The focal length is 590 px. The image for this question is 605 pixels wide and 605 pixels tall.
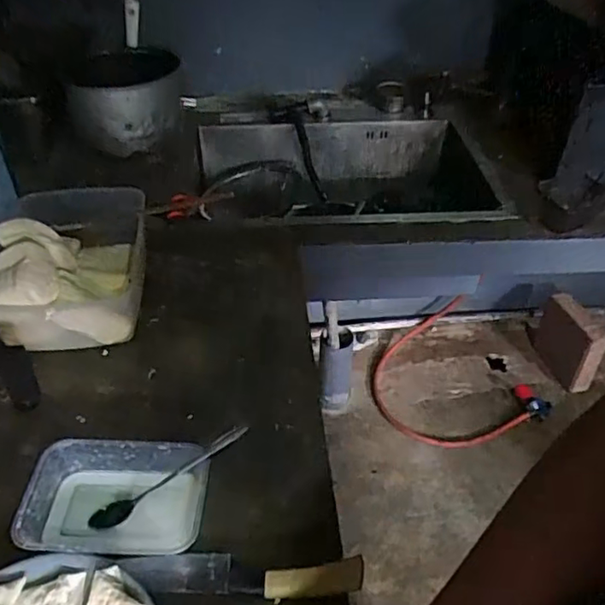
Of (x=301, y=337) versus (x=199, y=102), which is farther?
(x=199, y=102)

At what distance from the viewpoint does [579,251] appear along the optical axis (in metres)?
1.02

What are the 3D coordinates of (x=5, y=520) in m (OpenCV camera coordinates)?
(-0.310, 0.228, 0.619)

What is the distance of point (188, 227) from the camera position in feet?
3.29

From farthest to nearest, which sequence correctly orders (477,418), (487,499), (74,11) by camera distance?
1. (477,418)
2. (487,499)
3. (74,11)

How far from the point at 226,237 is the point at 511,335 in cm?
123.7

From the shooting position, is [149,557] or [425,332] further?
[425,332]

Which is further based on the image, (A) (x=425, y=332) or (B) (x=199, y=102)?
(A) (x=425, y=332)

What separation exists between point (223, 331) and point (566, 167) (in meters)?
0.68

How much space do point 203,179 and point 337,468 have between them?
32.06 inches

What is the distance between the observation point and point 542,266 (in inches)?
40.84

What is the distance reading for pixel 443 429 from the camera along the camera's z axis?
1.66 m

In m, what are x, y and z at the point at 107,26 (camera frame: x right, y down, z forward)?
(-0.384, -0.544, 1.167)

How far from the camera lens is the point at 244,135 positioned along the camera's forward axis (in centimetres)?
131.8

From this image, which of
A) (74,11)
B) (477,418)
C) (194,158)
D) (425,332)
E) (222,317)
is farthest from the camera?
(425,332)

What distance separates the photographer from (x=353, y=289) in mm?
1108

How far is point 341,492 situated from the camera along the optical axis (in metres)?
1.50

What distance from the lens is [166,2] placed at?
46.63 inches

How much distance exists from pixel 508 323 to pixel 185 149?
1224mm

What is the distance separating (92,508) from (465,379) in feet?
4.58

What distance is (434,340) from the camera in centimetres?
191.1

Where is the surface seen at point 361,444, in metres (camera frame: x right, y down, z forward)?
(0.163, 0.390, 1.626)

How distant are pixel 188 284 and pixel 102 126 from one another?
43.0 cm
